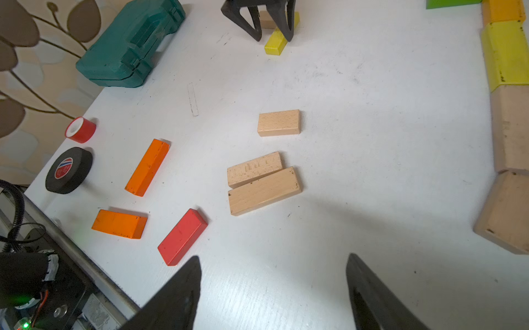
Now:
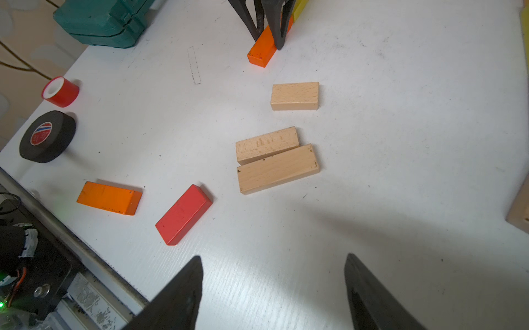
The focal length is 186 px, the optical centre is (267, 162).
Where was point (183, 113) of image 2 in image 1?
[183, 143]
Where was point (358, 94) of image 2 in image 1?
[336, 118]
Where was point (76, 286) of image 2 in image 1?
[89, 306]
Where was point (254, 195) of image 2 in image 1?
[244, 216]
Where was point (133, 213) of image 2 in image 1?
[139, 237]
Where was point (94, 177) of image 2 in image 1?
[107, 205]
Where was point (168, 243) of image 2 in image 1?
[168, 264]
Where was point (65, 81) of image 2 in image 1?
[84, 120]
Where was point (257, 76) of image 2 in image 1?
[247, 105]
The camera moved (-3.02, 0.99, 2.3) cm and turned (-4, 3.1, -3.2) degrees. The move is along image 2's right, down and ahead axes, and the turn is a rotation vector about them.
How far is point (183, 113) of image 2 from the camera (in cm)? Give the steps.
Match in image 1: (183, 143)
Lens distortion: small
Without the rotation = (183, 143) rotated by (4, -3.1, 3.2) degrees = (171, 124)
Parallax in x = 171 - 183 = -12 px
Pixels from centre = 171 - 267 = -96 px
Depth = (focal length × move right - pixels from centre × move ahead) / parallax = (186 × (-3.02) - (-96) × 2.3) / (-12) = (-561.72 - (-220.8)) / (-12) = -340.92 / (-12) = 28.4 cm
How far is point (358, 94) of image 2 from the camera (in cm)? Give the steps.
Match in image 1: (336, 118)
Lens distortion: small
Without the rotation = (336, 118) rotated by (4, -3.1, 3.2) degrees = (329, 109)
Parallax in x = 329 - 358 = -29 px
Pixels from centre = 329 - 267 = 62 px
Depth = (focal length × move right - pixels from centre × move ahead) / parallax = (186 × (-3.02) - 62 × 2.3) / (-29) = (-561.72 - 142.6) / (-29) = -704.32 / (-29) = 24.3 cm
